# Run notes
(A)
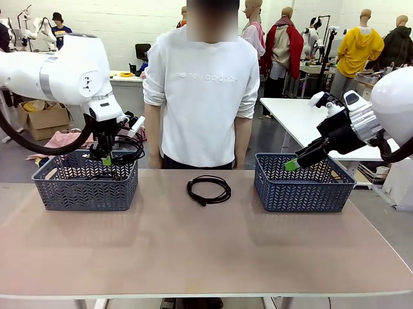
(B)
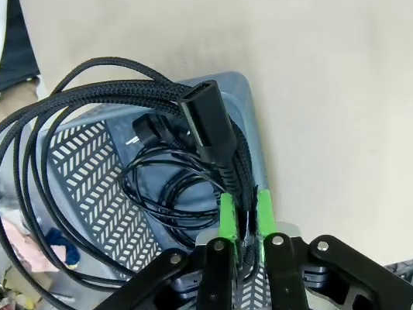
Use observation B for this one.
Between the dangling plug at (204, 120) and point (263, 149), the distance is 251mm.
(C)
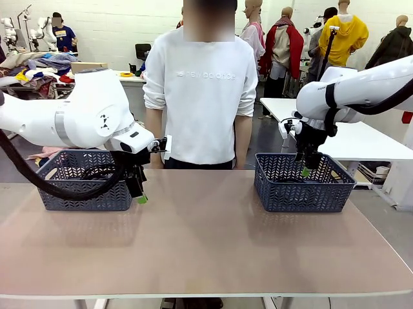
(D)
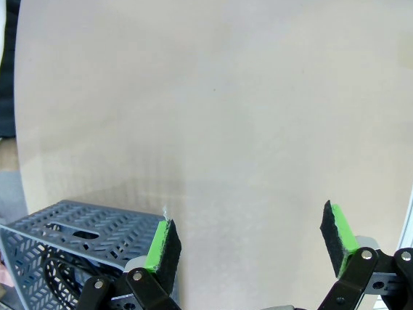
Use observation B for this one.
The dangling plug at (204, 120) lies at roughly 110mm from the camera.
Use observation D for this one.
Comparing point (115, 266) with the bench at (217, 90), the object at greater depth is the bench at (217, 90).
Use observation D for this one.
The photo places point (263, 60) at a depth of 268mm.
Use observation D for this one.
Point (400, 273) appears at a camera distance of 74mm.
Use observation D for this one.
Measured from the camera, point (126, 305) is 89mm away.
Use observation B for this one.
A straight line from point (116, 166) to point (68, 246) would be 2146mm long.
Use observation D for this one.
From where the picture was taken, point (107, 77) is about 311mm away.
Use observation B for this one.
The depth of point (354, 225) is 378mm.
